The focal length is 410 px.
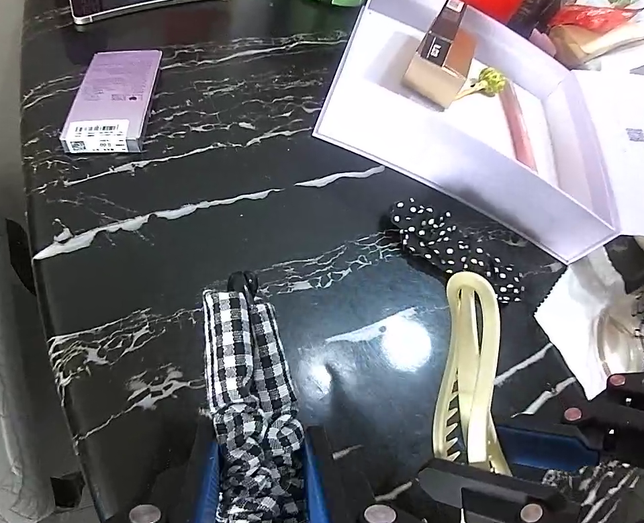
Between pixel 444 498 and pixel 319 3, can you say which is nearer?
pixel 444 498

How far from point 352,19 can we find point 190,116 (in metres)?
0.215

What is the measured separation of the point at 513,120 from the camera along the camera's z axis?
0.336 metres

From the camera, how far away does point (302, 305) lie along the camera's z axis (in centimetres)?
21.2

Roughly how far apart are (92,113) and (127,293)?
0.118m

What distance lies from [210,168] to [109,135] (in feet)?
0.208

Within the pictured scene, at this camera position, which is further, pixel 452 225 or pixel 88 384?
pixel 452 225

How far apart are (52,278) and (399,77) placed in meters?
0.296

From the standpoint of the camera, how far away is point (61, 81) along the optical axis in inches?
9.34

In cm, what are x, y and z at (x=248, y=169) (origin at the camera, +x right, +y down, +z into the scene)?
(-4.2, -5.6, 24.0)

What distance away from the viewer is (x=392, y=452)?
0.193 meters

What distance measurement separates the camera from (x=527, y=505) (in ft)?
0.305

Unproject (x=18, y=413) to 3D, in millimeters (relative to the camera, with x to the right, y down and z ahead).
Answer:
(-364, 173, 373)

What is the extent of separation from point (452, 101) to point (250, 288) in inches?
10.34

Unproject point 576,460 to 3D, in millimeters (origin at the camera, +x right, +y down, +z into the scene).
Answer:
(93, 63, 113)

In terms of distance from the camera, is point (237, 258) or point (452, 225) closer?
point (237, 258)

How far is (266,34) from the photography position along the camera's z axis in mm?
309

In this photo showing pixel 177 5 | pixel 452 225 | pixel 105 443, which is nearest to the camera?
pixel 105 443

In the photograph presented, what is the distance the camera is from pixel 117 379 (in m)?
0.170

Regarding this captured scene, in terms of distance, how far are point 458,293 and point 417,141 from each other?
13.2 centimetres

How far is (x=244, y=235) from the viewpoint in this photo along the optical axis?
0.220 metres

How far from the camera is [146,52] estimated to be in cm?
24.6

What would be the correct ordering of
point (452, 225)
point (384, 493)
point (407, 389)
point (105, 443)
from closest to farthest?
1. point (105, 443)
2. point (384, 493)
3. point (407, 389)
4. point (452, 225)
